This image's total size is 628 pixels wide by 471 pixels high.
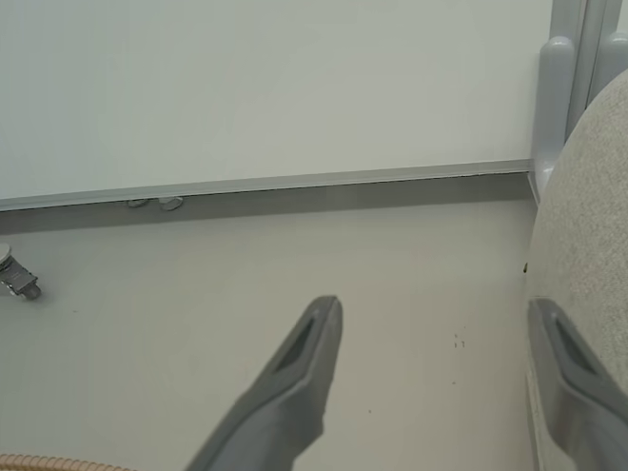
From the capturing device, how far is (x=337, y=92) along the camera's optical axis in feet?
1.948

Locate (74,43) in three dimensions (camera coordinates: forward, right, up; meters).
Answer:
(0.618, -0.271, 0.221)

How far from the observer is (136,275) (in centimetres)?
71.7

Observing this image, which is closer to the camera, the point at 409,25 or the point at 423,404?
the point at 423,404

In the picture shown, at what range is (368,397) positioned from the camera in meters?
0.472

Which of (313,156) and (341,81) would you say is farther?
(313,156)

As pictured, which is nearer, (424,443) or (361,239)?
(424,443)

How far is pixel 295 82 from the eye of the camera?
59.7 centimetres

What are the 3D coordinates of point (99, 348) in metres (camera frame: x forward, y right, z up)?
(0.626, -0.258, -0.141)

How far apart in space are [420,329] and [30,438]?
17.21 inches

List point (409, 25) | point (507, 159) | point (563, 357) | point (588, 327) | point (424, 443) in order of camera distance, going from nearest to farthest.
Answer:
point (563, 357) < point (588, 327) < point (424, 443) < point (409, 25) < point (507, 159)

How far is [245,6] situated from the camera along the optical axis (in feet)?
1.812

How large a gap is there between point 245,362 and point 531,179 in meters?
0.429

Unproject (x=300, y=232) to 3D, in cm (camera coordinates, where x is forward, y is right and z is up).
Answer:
(70.5, -1.7, 0.3)

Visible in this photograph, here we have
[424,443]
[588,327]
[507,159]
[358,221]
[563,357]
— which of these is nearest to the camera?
[563,357]

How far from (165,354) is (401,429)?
0.994 feet

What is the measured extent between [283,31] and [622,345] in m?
0.510

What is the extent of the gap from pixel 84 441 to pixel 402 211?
0.474 metres

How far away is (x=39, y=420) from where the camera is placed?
0.565 m

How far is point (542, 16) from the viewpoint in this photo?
49.1 cm

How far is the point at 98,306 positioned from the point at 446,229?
481 millimetres

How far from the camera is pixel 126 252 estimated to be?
765 millimetres

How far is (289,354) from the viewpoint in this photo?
0.094 m
